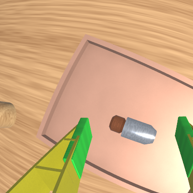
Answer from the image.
Prompt: Between the tray located at 141,97 and the plug located at 133,129, which is nearer the lens?
[A] the tray
[B] the plug
Response: [B]

Prompt: Say which is more distant from the camera: the point at 52,110 or the point at 50,2.
[A] the point at 52,110
[B] the point at 50,2
Response: [B]

Prompt: Taking depth into account, what's the distance between the tray located at 141,97 and the plug located at 133,129?
[A] 2.3 cm
[B] 1.3 cm
[C] 6.7 cm
[D] 3.9 cm
Response: [D]

Prompt: Depth reading at the point at 3,18?
[A] 104.7 cm
[B] 24.5 cm
[C] 50.7 cm
Response: [B]

Prompt: Depth estimate for the point at 95,93, please.
[A] 12.4 cm
[B] 17.4 cm
Response: [B]

Prompt: For this image, determine the depth of the point at 140,58.
[A] 29.1 cm
[B] 4.6 cm
[C] 15.7 cm
[D] 8.5 cm
Response: [C]

Prompt: At what distance from the camera does the point at 176,29 appear?
[A] 9.6 cm
[B] 5.7 cm
[C] 3.4 cm
[D] 16.2 cm
Response: [D]

